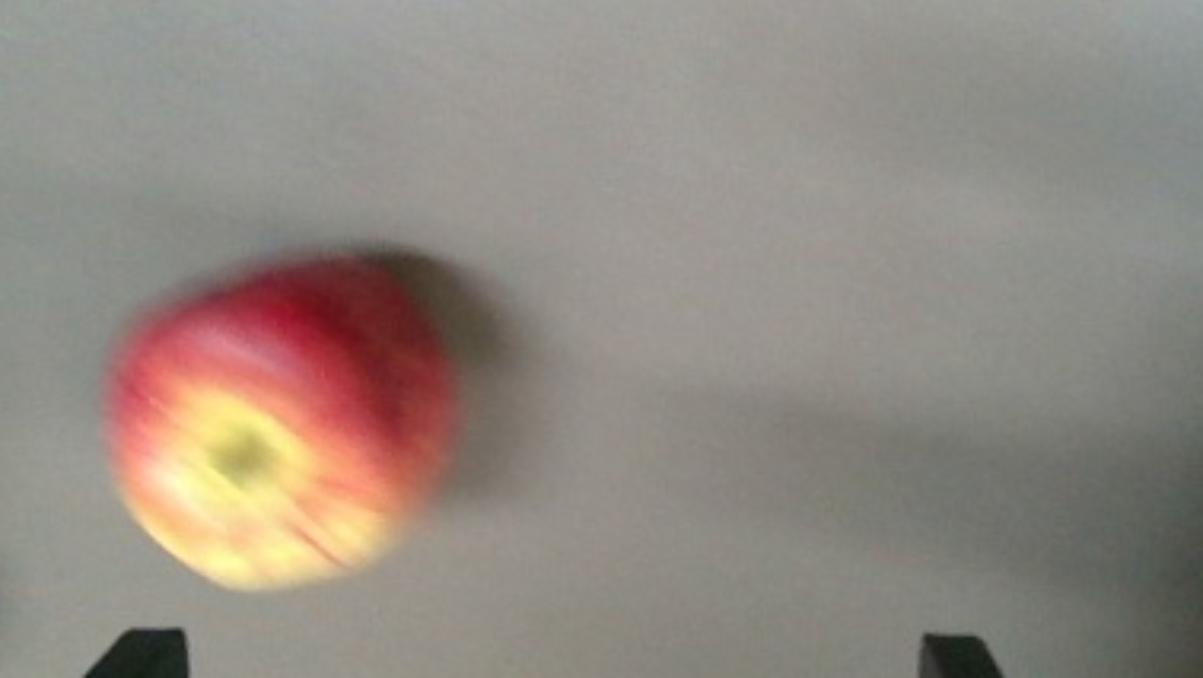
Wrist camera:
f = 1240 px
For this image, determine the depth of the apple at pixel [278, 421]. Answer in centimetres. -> 25.0 cm.
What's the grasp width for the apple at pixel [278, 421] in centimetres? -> 7.4 cm.
